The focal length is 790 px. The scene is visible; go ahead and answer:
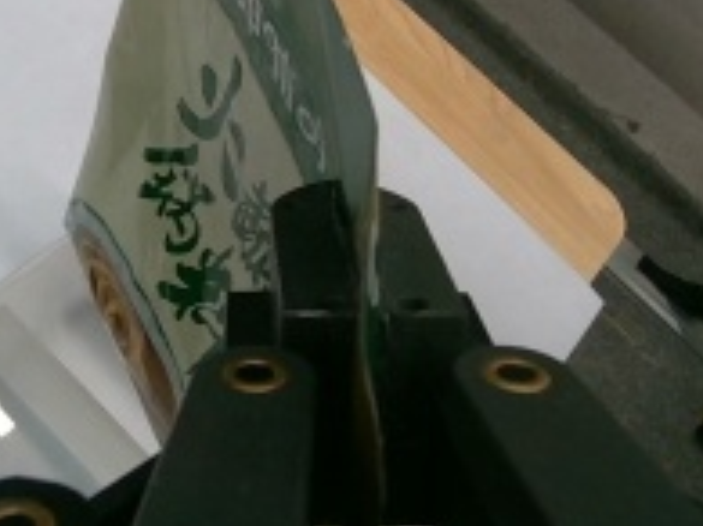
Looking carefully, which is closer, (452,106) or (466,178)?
(466,178)

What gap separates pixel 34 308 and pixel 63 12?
0.163m

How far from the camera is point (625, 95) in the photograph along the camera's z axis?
5.039ft

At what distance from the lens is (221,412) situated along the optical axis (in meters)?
0.066

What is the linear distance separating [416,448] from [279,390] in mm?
18

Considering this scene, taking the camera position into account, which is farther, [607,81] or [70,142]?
[607,81]

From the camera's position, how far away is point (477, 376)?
7.2 cm

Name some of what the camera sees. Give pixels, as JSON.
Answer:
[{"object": "green pouch", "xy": [228, 160]}]

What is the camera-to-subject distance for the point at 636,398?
49.75 inches

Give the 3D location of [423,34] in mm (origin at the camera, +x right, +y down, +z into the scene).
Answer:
(46, -150, 510)

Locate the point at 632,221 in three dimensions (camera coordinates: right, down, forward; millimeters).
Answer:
(478, -75, 1401)

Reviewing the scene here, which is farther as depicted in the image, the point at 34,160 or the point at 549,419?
the point at 34,160

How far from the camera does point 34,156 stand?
1.123 feet

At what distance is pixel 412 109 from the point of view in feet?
1.564

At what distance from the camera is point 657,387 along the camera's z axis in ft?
4.224

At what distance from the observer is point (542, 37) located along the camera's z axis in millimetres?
1519

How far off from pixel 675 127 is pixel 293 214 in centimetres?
160.2

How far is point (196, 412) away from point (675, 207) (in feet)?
4.960
